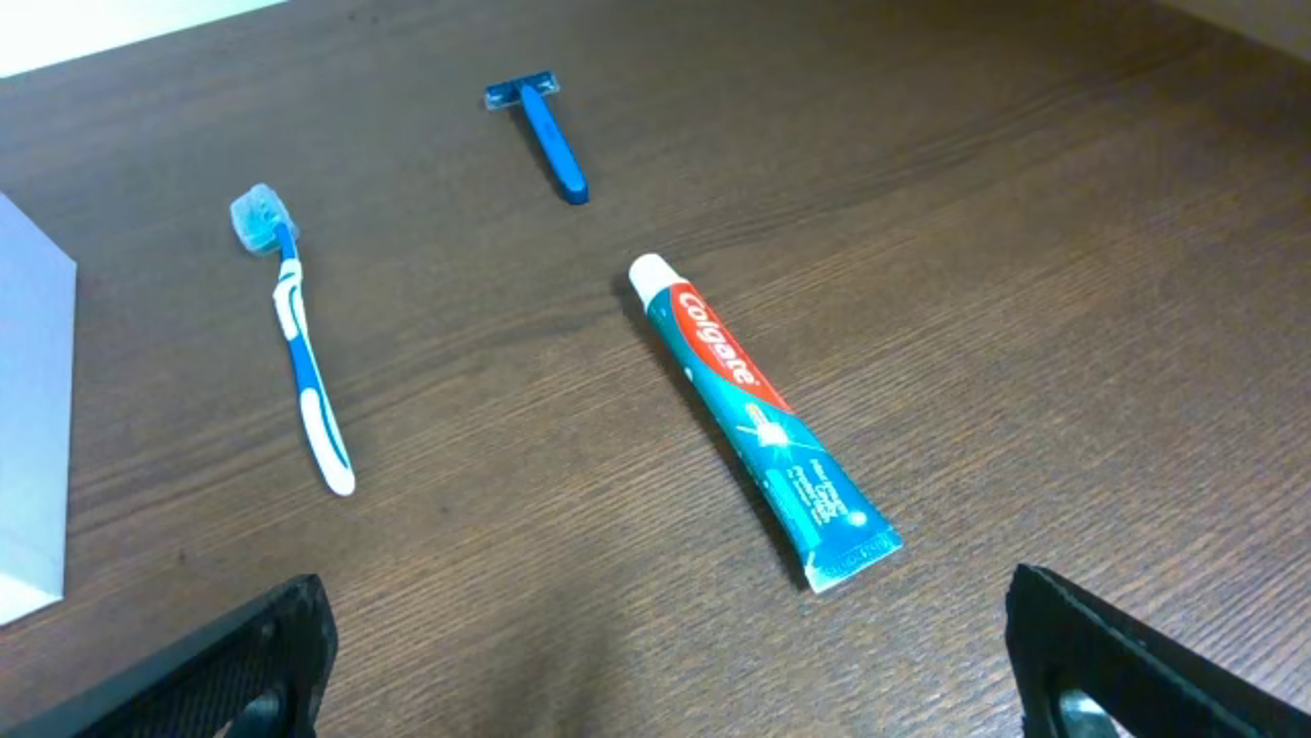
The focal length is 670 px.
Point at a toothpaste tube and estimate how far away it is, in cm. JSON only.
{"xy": [840, 531], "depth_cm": 20.9}
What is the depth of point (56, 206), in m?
0.358
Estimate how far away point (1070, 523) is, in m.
0.215
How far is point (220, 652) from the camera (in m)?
0.074
